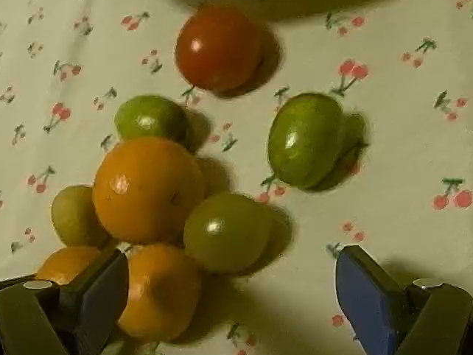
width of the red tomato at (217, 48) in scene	36 mm.
